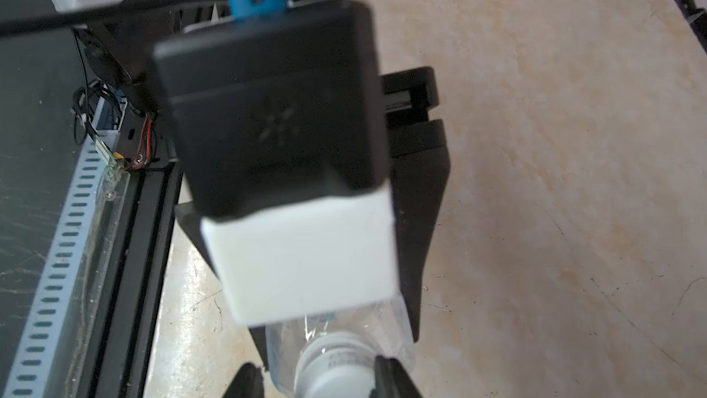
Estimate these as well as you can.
the white cap at 335,382 offset left or right = 0.004 m to the right
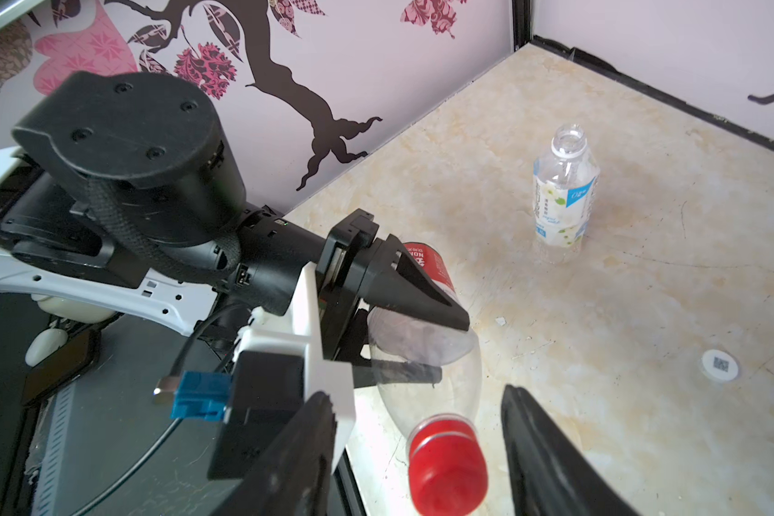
the red cap offset left or right = 0.011 m to the right
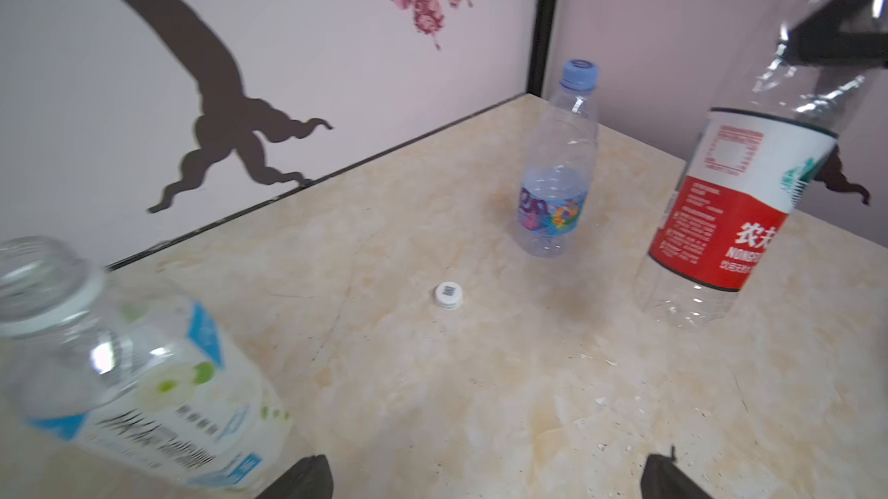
the taller bottle at 781,110 offset left or right = 0.161 m to the right
